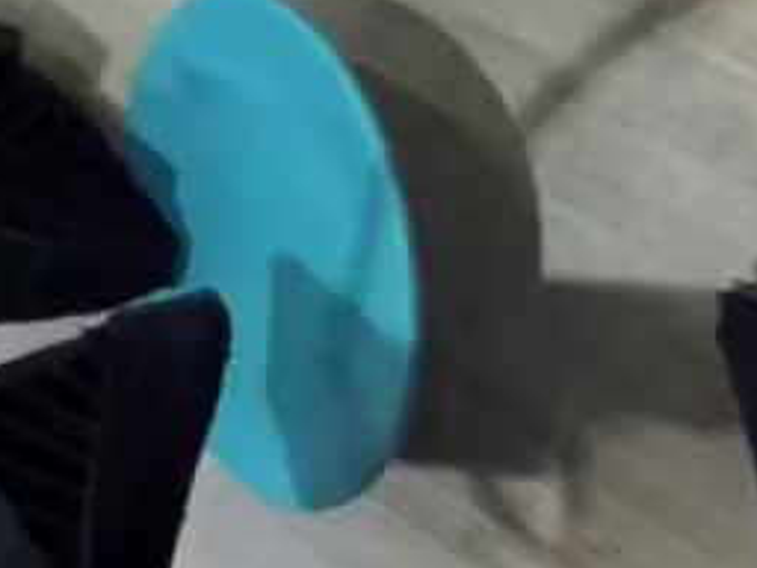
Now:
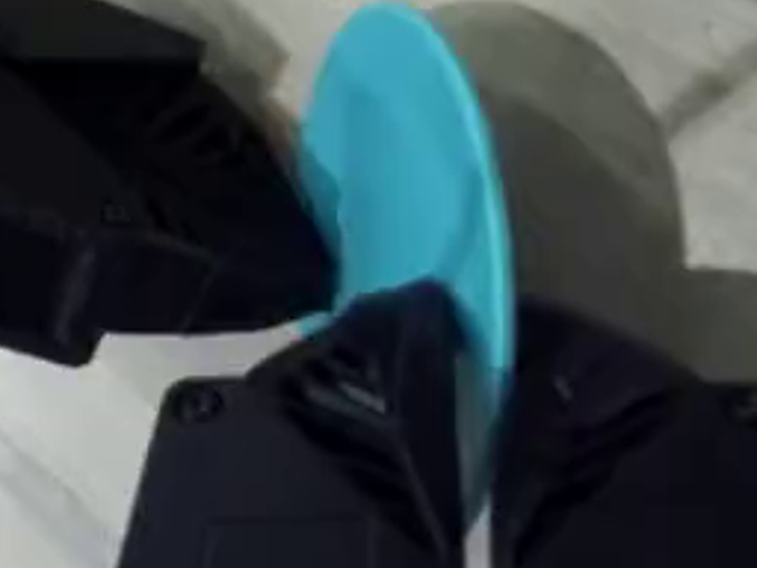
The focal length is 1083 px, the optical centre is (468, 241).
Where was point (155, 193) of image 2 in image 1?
out of view
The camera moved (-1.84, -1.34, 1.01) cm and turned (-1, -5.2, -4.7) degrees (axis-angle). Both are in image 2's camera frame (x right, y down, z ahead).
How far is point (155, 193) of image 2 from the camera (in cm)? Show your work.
In image 1: out of view, so can't triangulate
Depth by eye: about 22.9 cm
